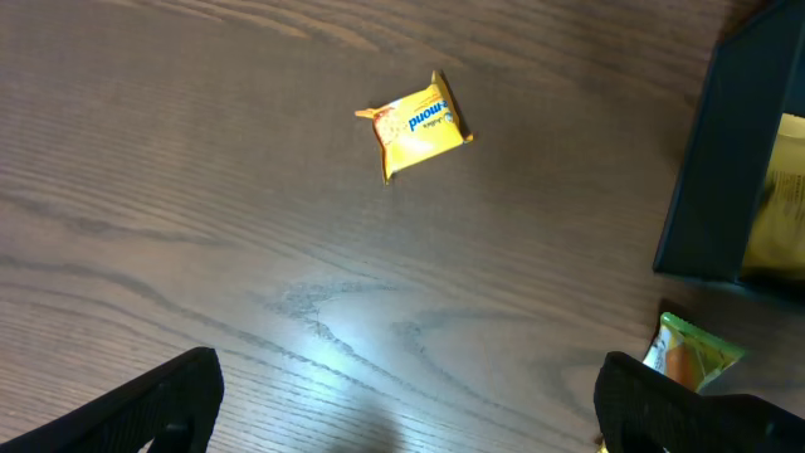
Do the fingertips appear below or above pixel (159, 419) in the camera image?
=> In the camera image, the fingertips are above pixel (159, 419).
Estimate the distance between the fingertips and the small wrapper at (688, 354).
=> Something like 271mm.
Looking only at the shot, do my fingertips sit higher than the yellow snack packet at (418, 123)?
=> No.
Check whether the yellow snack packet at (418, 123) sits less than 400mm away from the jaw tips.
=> yes
